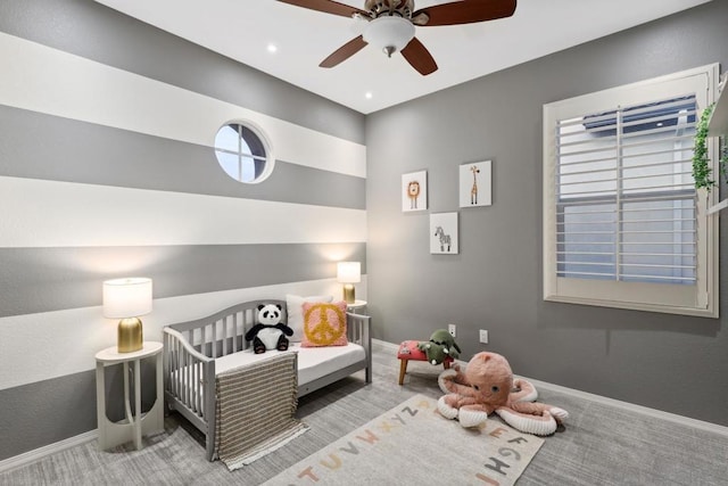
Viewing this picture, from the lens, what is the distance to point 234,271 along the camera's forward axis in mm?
3012

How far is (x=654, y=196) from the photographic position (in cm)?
246

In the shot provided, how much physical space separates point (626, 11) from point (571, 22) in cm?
33

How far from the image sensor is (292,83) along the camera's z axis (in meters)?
3.46

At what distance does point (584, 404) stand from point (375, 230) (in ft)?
8.60

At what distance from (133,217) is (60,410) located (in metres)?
1.28

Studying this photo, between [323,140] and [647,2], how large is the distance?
280 cm

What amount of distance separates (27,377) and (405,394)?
2.54m

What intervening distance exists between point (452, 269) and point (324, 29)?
7.95ft

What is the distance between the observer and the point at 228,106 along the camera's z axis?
2975mm

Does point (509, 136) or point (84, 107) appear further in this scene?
point (509, 136)

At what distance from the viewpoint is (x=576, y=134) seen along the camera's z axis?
9.07 ft

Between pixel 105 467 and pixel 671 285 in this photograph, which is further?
pixel 671 285

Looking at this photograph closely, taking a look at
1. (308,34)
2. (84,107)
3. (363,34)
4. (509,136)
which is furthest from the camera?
(509,136)

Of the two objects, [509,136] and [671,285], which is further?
[509,136]

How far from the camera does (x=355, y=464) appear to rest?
79.0 inches

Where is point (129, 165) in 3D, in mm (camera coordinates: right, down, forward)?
(-1651, -544, 2430)

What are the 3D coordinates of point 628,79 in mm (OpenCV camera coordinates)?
(1970, -1220, 2574)

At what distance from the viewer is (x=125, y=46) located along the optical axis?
7.91ft

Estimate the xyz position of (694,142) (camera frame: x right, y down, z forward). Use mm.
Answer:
(2198, -666, 2299)

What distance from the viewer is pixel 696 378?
7.73ft

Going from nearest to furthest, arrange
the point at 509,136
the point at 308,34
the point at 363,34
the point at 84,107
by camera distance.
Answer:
the point at 363,34 < the point at 84,107 < the point at 308,34 < the point at 509,136

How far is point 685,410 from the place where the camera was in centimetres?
240
